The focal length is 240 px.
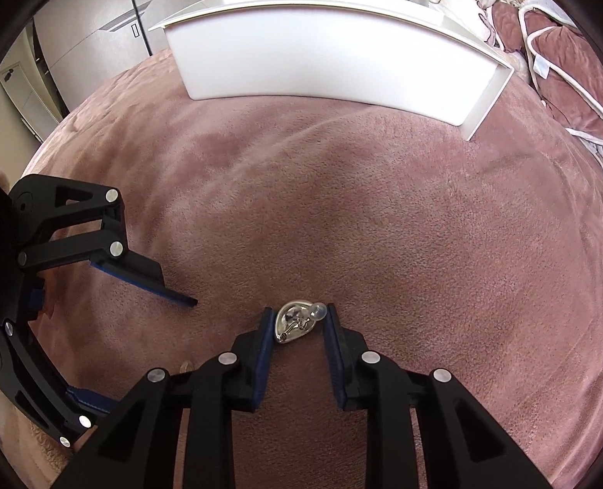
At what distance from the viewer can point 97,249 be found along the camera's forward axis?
0.077 m

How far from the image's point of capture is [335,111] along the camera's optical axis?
182 mm

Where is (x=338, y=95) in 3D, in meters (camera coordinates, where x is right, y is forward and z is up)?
(0.033, 0.185, 0.136)

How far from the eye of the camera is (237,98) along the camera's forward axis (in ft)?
0.617

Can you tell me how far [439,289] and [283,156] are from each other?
12.8 centimetres

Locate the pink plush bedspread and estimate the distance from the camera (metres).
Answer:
(340,197), 0.139 metres

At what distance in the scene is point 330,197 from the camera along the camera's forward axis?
0.139m

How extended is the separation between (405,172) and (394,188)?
0.020m

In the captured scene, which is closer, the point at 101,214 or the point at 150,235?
the point at 101,214

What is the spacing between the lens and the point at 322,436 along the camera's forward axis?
3.04 inches

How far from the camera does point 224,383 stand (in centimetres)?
6.6

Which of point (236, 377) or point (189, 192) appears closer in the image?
point (236, 377)

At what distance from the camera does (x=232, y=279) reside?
118 millimetres

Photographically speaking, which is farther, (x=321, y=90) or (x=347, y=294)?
(x=321, y=90)

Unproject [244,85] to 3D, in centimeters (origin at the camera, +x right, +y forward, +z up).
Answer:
(-5.2, 17.8, 14.7)

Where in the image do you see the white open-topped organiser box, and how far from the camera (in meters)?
[332, 61], 0.150 meters

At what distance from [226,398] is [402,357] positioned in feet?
0.249

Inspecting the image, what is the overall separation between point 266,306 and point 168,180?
0.115 m

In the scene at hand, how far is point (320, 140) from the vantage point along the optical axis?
0.161 m
